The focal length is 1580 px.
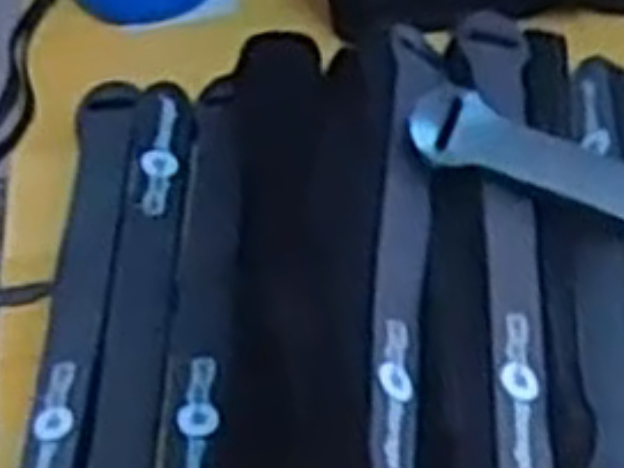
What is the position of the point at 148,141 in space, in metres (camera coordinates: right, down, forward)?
(-0.062, -0.035, 0.597)

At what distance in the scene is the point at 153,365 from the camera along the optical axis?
53.3cm

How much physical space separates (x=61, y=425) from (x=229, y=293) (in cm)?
7.8

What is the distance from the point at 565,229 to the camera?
21.14 inches

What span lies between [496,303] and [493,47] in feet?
0.38

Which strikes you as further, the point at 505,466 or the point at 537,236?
the point at 537,236

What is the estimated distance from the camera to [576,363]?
514 mm

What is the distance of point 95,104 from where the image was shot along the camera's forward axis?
61.0 cm

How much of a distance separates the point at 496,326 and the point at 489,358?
0.01 metres

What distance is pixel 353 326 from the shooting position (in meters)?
0.51

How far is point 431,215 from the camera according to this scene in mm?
533

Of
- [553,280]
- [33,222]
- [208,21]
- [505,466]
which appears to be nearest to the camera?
[505,466]

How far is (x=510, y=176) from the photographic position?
1.761ft

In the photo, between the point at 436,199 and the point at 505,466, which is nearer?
the point at 505,466

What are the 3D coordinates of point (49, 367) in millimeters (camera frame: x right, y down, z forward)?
(-89, 45, 531)

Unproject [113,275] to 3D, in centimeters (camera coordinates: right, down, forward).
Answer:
(-7.0, 1.5, 55.7)

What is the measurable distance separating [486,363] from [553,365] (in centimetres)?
2.6

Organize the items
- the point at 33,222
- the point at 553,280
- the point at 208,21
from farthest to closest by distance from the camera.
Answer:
the point at 208,21
the point at 33,222
the point at 553,280

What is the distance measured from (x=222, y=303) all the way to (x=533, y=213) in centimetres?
11.2

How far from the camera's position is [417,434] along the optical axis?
19.02 inches

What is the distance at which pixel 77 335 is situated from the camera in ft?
1.77

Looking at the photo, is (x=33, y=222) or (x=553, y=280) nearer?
(x=553, y=280)

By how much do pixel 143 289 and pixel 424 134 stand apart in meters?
0.11
